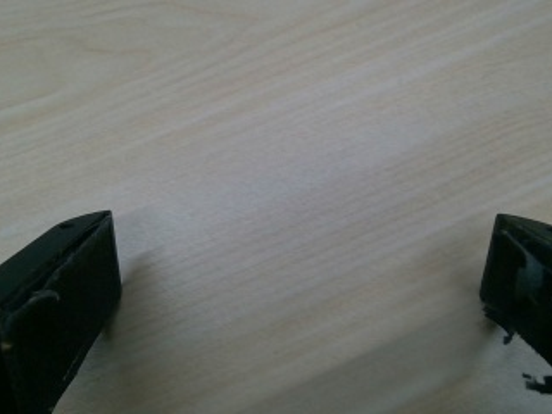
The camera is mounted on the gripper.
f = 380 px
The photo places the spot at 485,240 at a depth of 10.4 cm.
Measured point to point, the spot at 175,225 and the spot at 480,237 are 8.5 cm apart.
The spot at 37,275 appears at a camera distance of 6.2 cm.
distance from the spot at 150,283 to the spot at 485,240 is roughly 9.1 cm
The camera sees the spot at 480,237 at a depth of 10.5 cm.
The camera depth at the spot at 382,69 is 12.8 cm.
